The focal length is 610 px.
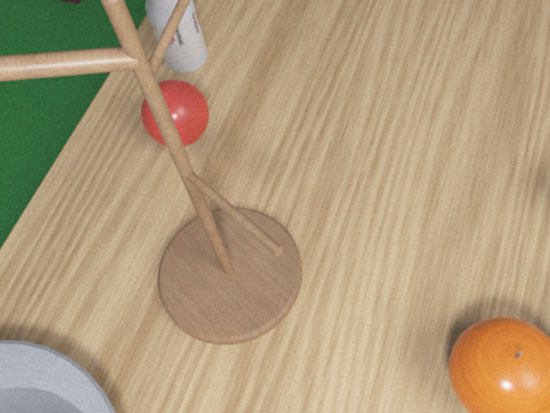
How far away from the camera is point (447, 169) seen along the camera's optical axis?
57.3cm

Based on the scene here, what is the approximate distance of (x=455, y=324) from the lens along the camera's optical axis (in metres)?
0.499

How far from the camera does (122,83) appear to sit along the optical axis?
2.214ft

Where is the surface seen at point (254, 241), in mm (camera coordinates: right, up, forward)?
(-18, -31, 542)

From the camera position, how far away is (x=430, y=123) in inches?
23.67

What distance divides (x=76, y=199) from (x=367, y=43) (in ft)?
1.134

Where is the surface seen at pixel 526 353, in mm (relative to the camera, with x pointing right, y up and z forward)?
(168, -98, 411)

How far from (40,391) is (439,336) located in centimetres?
33.1

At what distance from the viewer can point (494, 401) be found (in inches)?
16.12

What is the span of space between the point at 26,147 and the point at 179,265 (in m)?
1.427

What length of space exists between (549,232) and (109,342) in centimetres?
39.0

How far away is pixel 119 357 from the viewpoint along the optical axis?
1.694 ft

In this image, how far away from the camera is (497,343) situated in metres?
0.418

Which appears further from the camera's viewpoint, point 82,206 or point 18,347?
point 82,206

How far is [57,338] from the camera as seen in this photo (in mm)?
531
